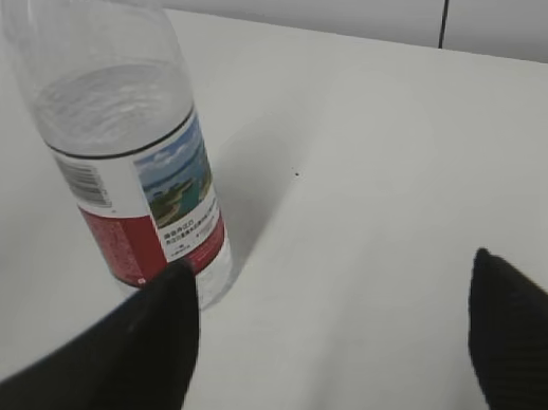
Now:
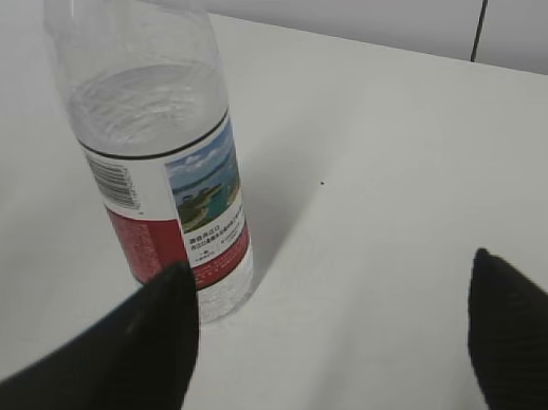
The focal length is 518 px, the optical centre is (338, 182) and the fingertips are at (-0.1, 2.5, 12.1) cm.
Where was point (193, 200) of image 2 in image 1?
[164, 196]
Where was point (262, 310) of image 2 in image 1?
[245, 301]
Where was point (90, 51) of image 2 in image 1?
[51, 55]
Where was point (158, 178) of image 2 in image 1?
[128, 175]
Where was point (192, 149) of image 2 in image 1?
[159, 146]
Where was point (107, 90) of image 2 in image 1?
[72, 92]
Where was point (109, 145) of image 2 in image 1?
[77, 146]
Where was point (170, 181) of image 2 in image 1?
[140, 178]
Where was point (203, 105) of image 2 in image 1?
[169, 102]
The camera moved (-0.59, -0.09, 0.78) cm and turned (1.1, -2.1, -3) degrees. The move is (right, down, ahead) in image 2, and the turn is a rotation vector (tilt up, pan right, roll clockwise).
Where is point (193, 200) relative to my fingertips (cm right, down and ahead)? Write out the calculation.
In image 1: (164, 196)
Lens distortion: small
Corrected for the turn = (164, 196) rotated by (-1.1, 2.1, 3) degrees = (184, 197)
Disparity in x = 184 − 193 = -9 px, too small to triangulate
Estimated depth ≈ 23.4 cm
Right of the camera = (x − centre x) × depth / focal length = (193 − 338) × 23.4 / 518 = -6.6 cm
Down from the camera = (y − centre y) × depth / focal length = (200 − 182) × 23.4 / 518 = 0.8 cm
From the fingertips = (right, down, depth) − fingertips = (-6.6, 0.8, 23.4) − (-0.1, 2.5, 12.1) = (-6.5, -1.7, 11.3) cm
If I closed now, would that point be between the fingertips? no
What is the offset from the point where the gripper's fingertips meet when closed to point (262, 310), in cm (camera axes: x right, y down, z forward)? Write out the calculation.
In image 1: (245, 301)
Lens distortion: small
Corrected for the turn = (245, 301) rotated by (-1.1, 2.1, 3) degrees = (258, 306)
Disparity in x = 258 − 262 = -4 px, too small to triangulate
Estimated depth ≈ 30.7 cm
Right of the camera = (x − centre x) × depth / focal length = (262 − 338) × 30.7 / 518 = -4.5 cm
Down from the camera = (y − centre y) × depth / focal length = (310 − 182) × 30.7 / 518 = 7.6 cm
From the fingertips = (right, down, depth) − fingertips = (-4.5, 7.6, 30.7) − (-0.1, 2.5, 12.1) = (-4.4, 5.1, 18.6) cm
If I closed now, would that point be between the fingertips? no
